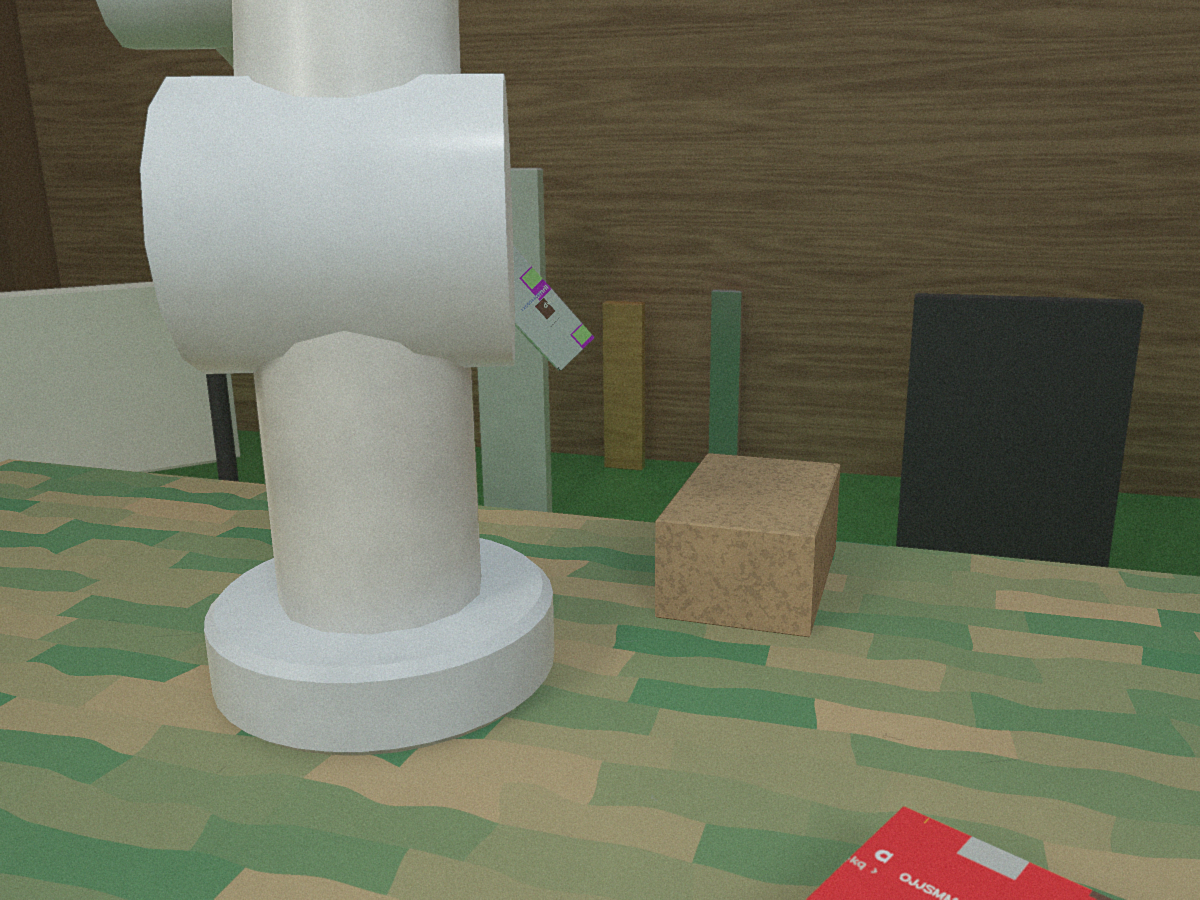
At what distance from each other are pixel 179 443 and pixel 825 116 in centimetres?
220.9

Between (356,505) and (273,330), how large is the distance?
6.7 centimetres

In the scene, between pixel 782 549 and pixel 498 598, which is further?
pixel 782 549

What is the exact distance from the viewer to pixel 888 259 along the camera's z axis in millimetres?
3101

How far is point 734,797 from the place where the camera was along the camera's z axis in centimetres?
34.4

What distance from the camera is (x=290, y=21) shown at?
1.121 ft

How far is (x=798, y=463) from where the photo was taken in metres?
0.534

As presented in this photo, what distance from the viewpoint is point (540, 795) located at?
346mm

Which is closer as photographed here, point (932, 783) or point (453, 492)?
point (932, 783)

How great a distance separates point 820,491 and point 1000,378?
5.990ft

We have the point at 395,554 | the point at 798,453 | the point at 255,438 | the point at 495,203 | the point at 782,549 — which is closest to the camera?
the point at 495,203

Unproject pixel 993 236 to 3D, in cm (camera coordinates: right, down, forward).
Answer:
(113.4, -61.5, 300.4)

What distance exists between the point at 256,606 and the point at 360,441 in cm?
9.3

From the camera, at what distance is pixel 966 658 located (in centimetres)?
43.2

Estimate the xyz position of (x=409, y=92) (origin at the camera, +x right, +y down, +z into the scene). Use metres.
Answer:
(-0.063, -0.118, 0.345)

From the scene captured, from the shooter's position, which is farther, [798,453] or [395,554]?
[798,453]

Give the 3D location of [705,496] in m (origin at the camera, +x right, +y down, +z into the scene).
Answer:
(0.049, 0.022, 0.487)

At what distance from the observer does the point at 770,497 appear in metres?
0.485

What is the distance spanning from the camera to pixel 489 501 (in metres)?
2.909

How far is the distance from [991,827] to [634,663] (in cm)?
15.4

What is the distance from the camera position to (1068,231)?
294.7cm

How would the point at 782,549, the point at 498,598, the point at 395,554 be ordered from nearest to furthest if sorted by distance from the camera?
the point at 395,554 < the point at 498,598 < the point at 782,549

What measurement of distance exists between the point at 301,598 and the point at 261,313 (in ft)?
0.362
